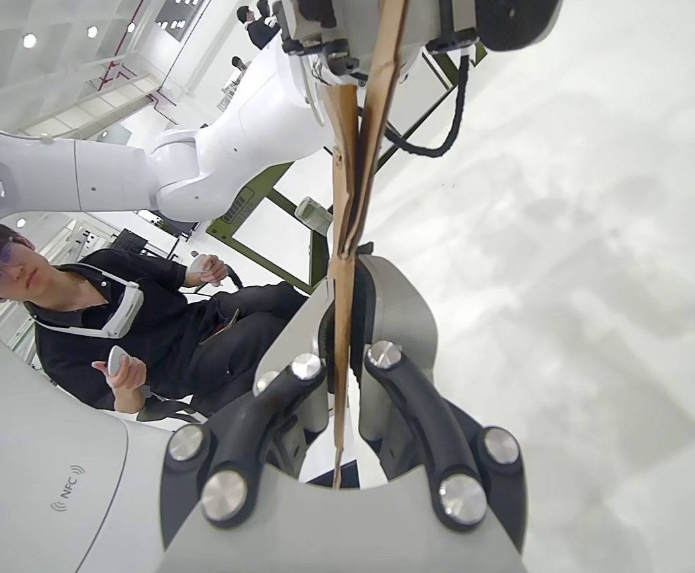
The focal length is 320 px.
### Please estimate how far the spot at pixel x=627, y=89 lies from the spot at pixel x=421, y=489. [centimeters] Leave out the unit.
42.5

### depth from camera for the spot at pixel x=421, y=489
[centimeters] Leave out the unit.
6.1

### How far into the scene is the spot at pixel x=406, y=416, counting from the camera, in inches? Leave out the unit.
2.9

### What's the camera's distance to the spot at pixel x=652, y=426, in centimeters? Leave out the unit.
18.2

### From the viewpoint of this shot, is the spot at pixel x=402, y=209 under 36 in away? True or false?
true

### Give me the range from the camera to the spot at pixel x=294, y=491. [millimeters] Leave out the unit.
60

